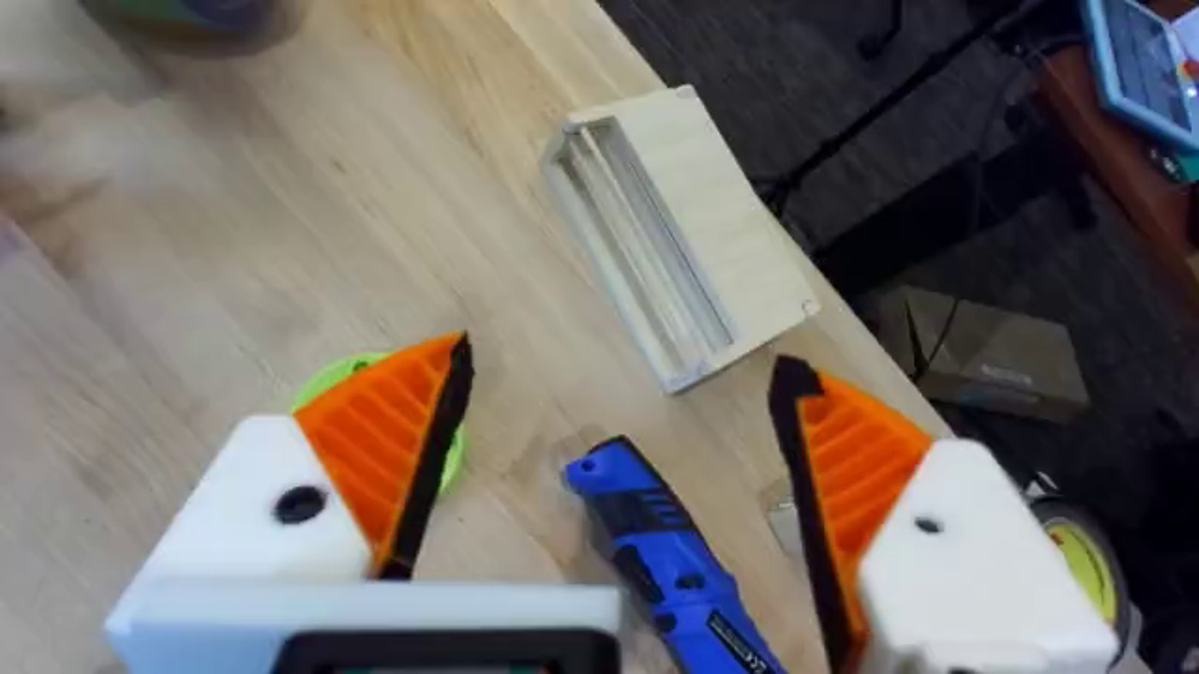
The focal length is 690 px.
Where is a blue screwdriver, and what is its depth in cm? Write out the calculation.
Position in the image: (667, 560)
Edges: (638, 595), (707, 547)
Apparent size = √((707 − 638)² + (595 − 547)²) = 84 px
Physical size ≈ 4.7 cm
Distance from the camera = focal length × physical size ÷ apparent size = 690 × 4.7 ÷ 84 = 38.6 cm
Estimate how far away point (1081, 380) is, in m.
1.945
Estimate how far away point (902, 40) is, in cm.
238.5
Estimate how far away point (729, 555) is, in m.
0.431
